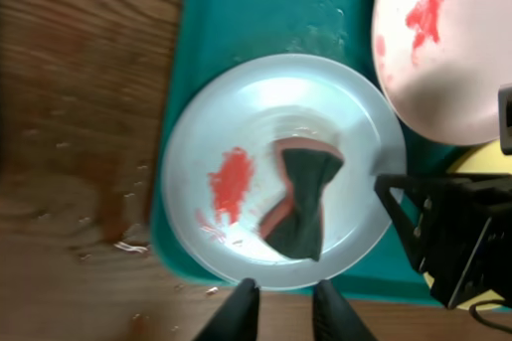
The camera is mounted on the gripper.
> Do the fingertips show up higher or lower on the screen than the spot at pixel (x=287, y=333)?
Higher
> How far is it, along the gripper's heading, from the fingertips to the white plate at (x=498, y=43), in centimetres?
20.9 centimetres
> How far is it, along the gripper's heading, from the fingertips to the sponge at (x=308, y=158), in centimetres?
14.8 centimetres
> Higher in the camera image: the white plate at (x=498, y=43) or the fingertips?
The white plate at (x=498, y=43)
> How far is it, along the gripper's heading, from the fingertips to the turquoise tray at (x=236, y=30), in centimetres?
17.4 centimetres
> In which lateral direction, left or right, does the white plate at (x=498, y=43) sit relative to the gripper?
Right
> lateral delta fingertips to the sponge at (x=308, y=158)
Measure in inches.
Right by 0.7 inches
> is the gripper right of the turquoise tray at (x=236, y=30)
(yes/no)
Yes
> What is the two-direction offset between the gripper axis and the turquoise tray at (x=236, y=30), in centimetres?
Left by 3.4 centimetres, up by 6.7 centimetres
